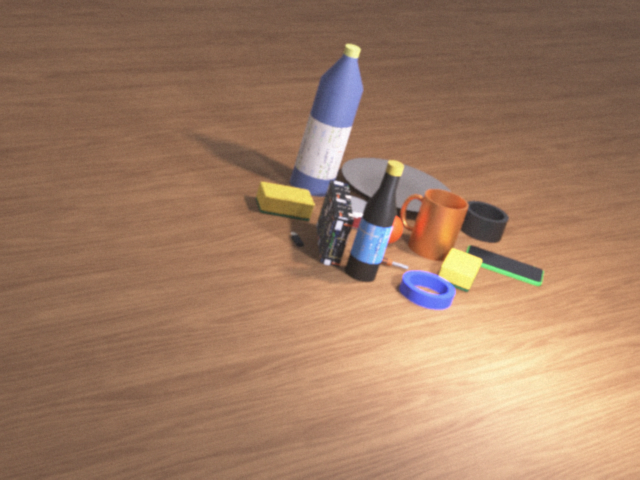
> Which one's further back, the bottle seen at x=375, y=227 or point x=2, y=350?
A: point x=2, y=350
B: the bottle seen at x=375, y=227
B: the bottle seen at x=375, y=227
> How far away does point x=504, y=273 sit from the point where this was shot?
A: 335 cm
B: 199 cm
A: 335 cm
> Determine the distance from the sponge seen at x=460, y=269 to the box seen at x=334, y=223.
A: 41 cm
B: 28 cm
B: 28 cm
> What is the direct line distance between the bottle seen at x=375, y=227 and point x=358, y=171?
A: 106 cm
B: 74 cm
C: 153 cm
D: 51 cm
D: 51 cm
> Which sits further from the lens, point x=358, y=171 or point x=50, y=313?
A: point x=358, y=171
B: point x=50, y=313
A: point x=358, y=171
